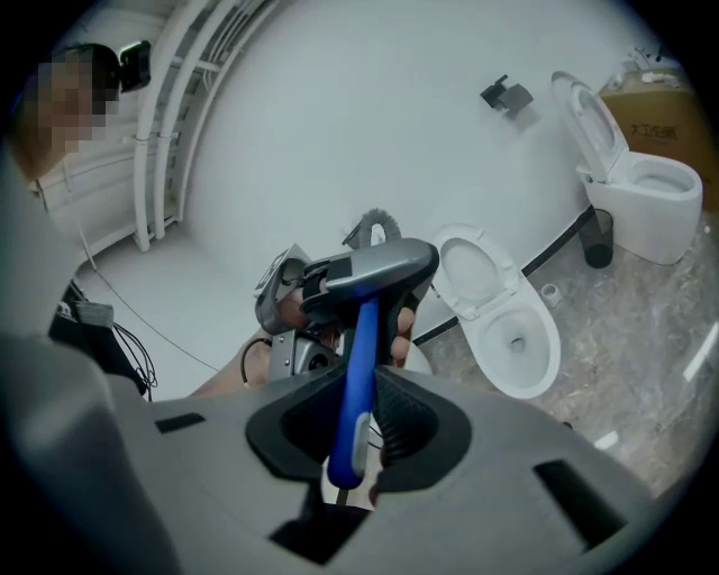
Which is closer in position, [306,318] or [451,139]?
[306,318]

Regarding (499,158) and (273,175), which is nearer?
(499,158)

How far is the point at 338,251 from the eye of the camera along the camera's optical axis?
1.098m

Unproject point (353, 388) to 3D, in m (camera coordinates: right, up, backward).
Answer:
(-0.004, -0.061, -0.090)

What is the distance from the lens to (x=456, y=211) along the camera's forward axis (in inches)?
33.62

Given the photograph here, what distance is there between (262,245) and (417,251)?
1.346 meters

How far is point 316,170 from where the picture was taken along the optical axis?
863mm

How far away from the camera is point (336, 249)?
43.24 inches

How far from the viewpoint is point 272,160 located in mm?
851

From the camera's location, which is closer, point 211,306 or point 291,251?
point 291,251

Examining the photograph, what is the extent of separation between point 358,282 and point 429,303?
1.246m

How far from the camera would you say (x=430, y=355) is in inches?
50.81

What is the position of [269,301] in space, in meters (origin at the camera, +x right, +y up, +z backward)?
(-0.079, -0.016, -0.137)

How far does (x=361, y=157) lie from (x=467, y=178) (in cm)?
59.6

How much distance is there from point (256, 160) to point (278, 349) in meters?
1.276

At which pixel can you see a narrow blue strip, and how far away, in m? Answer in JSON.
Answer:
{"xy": [360, 359], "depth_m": 0.100}

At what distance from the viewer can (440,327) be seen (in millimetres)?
1324

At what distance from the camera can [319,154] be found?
81.5cm
